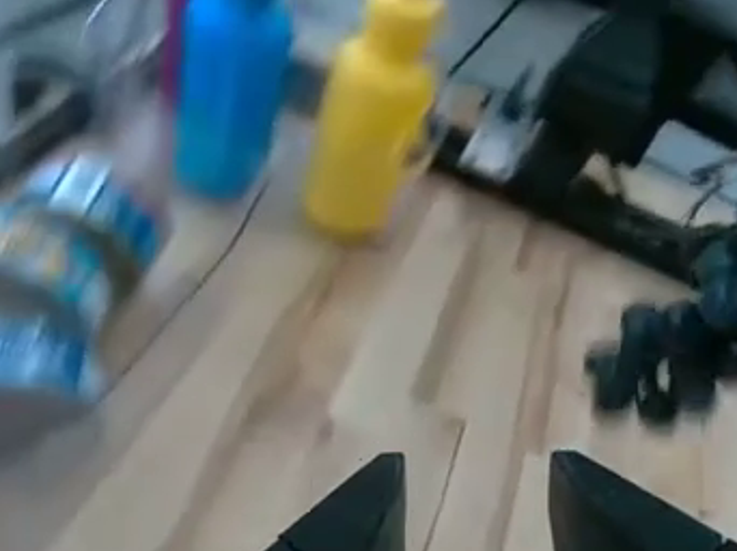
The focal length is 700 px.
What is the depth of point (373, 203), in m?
0.541
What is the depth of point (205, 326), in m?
0.458
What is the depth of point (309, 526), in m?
0.078
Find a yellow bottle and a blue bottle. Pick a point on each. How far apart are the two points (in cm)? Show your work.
Yellow bottle: at (382, 80), depth ≈ 46.9 cm
Blue bottle: at (238, 26), depth ≈ 45.1 cm
Difference across the image ≈ 9.7 cm
Depth difference = 46.9 - 45.1 = 1.8 cm
Straight-line distance = √(difference across the image² + depth difference²) = √(9.7² + 1.8²) = 9.9 cm
